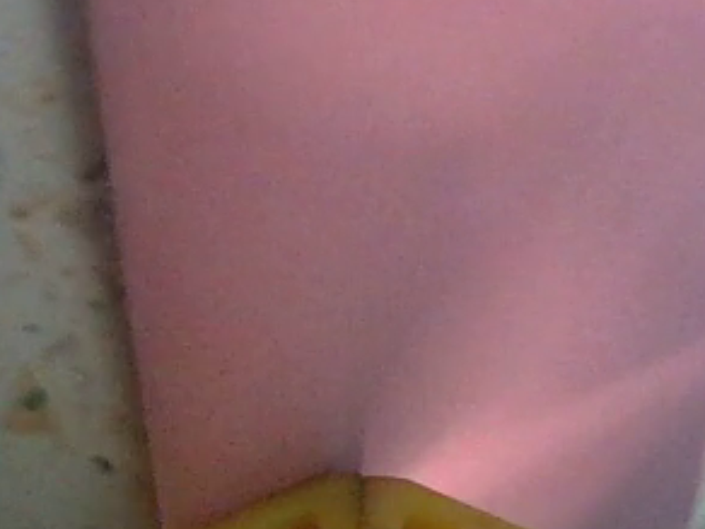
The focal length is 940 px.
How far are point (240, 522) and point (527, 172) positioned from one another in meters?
0.04

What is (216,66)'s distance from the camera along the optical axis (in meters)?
0.06

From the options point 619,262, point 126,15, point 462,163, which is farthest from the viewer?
point 619,262

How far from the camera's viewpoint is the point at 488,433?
10.6 centimetres

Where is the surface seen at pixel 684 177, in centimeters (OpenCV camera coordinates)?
(3.9, -1.0, 11.0)

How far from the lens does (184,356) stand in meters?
0.07

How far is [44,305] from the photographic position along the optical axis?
0.209 ft

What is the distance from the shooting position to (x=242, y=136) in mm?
67

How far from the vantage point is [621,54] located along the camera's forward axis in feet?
0.30

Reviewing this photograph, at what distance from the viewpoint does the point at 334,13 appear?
67 mm

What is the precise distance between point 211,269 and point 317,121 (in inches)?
0.54

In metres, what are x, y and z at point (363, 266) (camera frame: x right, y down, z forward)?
(0.001, 0.000, 0.081)

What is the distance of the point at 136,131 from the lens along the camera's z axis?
0.200 ft

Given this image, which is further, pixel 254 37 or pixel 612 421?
pixel 612 421

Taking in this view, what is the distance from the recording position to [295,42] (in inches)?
2.60

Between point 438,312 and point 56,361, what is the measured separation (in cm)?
3.8

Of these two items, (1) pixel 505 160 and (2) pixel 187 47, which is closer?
(2) pixel 187 47

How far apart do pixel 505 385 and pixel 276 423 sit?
0.104 ft

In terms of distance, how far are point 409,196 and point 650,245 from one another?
0.143 feet

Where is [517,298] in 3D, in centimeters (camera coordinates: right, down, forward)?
(1.7, 0.3, 9.8)

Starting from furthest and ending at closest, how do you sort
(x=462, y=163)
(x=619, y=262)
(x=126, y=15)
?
1. (x=619, y=262)
2. (x=462, y=163)
3. (x=126, y=15)

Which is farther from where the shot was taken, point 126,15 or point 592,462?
point 592,462
